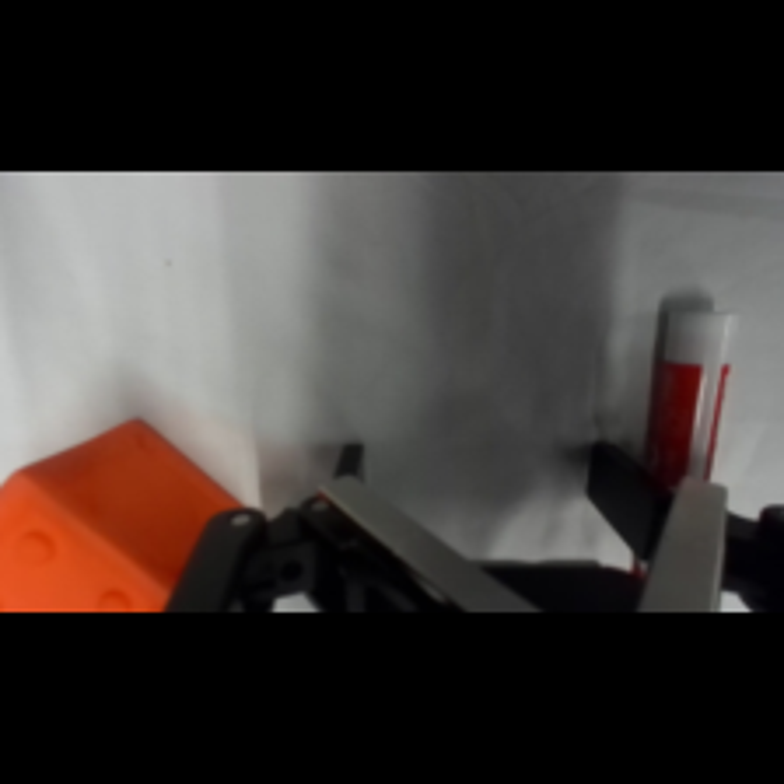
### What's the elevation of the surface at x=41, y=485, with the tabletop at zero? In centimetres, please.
4.9 cm.

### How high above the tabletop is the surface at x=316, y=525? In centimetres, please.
5.6 cm.

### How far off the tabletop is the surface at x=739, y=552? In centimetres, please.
6.0 cm.

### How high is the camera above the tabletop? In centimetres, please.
15.0 cm.

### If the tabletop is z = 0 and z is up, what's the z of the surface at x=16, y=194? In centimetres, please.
0.0 cm.

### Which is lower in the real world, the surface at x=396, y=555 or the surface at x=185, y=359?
The surface at x=185, y=359.

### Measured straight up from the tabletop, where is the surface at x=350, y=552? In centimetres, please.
6.5 cm.

